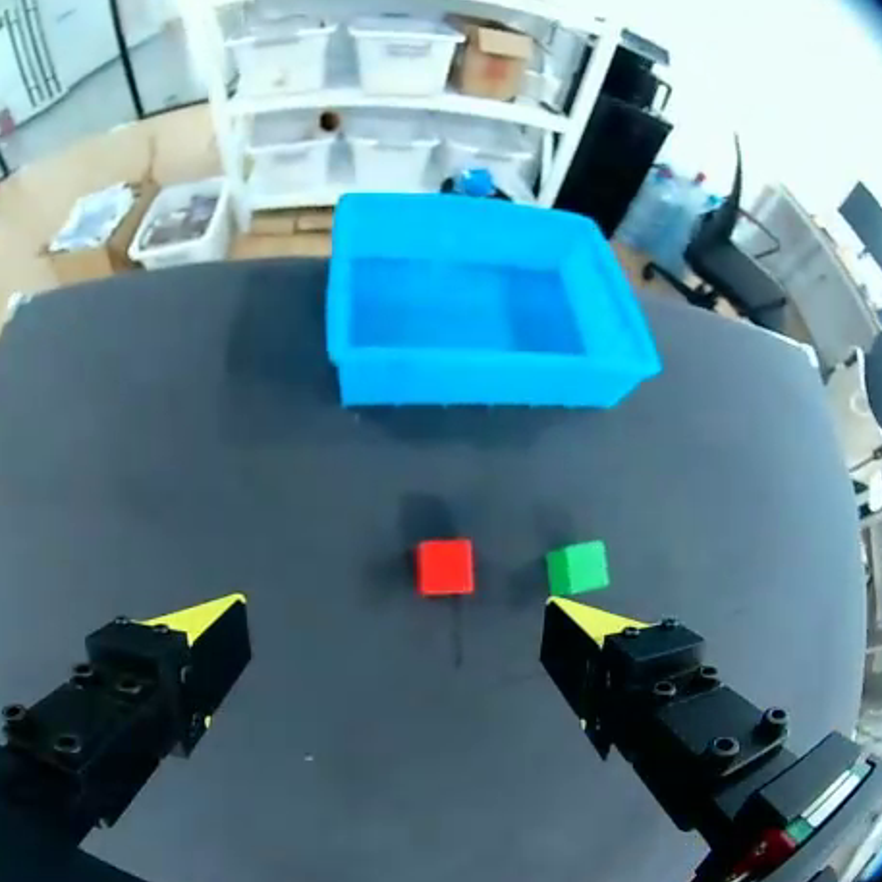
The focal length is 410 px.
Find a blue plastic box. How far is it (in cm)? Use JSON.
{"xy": [466, 300], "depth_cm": 33.2}
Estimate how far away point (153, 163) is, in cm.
108.7
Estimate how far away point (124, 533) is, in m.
0.24
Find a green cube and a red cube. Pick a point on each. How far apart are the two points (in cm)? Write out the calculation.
Green cube: at (578, 568), depth ~ 23.1 cm
Red cube: at (444, 560), depth ~ 22.9 cm
Offset in the image plane ~ 8.7 cm
Depth offset = 23.1 - 22.9 = 0.2 cm
Total distance = sqrt(offset in the image plane**2 + depth offset**2) = sqrt(8.7**2 + 0.2**2) = 8.7 cm
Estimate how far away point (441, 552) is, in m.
0.23
